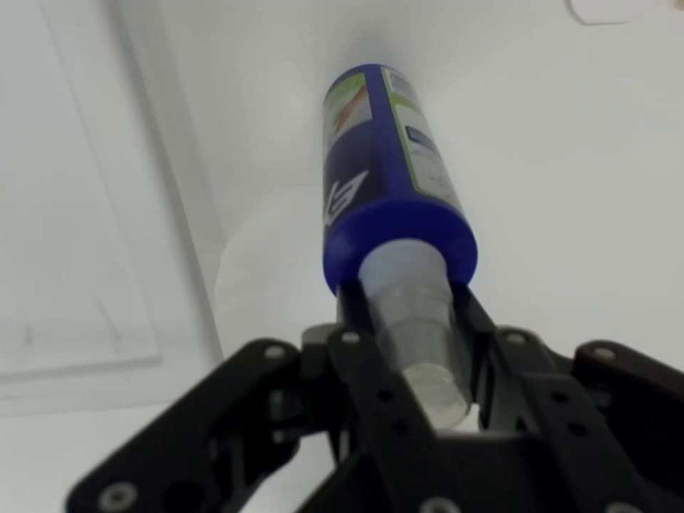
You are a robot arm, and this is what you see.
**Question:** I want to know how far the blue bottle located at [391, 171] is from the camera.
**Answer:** About 179 mm.

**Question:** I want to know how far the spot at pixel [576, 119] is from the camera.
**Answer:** About 297 mm.

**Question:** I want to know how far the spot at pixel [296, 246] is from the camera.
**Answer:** About 336 mm.

